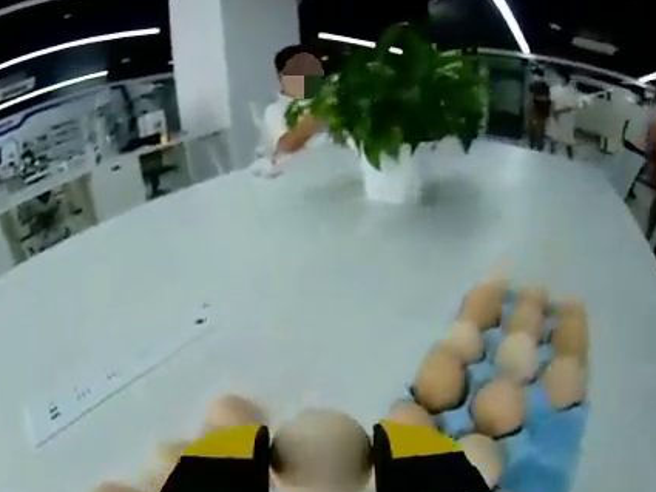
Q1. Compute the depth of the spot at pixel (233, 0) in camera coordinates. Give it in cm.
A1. Around 244.7 cm.

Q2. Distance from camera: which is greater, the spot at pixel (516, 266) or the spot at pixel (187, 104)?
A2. Probably the spot at pixel (187, 104).

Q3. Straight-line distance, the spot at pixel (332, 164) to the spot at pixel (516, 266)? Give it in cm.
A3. ~70.0 cm

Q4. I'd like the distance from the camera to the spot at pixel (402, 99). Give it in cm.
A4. Maybe 48.0 cm.

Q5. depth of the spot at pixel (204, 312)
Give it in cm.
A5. Looks like 36.1 cm.

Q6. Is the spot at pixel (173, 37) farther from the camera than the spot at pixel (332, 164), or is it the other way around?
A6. The spot at pixel (173, 37) is the more distant one.

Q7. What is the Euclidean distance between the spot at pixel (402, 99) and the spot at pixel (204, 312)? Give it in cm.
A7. Looks like 42.7 cm.

